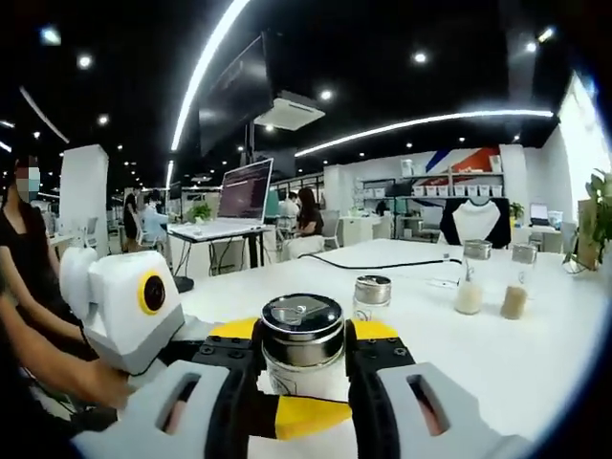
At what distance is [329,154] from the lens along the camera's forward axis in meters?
5.487

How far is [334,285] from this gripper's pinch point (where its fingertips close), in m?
0.330

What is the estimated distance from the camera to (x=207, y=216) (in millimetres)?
2819

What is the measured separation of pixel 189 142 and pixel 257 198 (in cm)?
453.5

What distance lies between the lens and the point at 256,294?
15.71 inches

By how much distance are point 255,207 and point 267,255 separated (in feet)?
4.943

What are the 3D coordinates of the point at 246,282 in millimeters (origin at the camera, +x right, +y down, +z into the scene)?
(-143, 130, 470)

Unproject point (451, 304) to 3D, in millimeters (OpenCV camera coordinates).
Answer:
(273, 139, 281)

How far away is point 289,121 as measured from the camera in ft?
10.333

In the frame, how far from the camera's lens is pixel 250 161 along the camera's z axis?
2.630 feet

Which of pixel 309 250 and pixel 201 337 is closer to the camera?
pixel 201 337

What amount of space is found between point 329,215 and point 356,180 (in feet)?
11.459

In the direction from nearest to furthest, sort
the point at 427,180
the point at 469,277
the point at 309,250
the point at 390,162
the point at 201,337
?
the point at 201,337
the point at 469,277
the point at 309,250
the point at 427,180
the point at 390,162

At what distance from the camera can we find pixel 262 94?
1.666 feet

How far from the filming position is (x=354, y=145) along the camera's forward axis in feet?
16.894

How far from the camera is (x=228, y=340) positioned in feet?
0.246

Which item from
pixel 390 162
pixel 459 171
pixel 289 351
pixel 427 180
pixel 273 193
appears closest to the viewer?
pixel 289 351

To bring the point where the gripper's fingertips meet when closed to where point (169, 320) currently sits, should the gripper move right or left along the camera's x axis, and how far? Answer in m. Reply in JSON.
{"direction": "left", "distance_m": 0.103}

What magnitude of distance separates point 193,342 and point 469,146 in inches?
226.00

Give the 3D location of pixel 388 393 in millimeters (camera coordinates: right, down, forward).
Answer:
(26, 50, 42)

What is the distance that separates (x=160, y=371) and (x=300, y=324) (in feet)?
0.305

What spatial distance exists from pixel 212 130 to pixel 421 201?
514.4cm

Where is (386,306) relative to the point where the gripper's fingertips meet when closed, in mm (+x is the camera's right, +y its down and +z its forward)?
(84, 34, 81)

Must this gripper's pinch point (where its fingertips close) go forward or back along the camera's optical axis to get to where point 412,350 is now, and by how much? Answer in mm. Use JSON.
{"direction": "forward", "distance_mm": 65}

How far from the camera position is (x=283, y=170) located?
195.4 centimetres

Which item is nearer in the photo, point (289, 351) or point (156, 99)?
point (289, 351)

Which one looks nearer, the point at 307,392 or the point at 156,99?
the point at 307,392
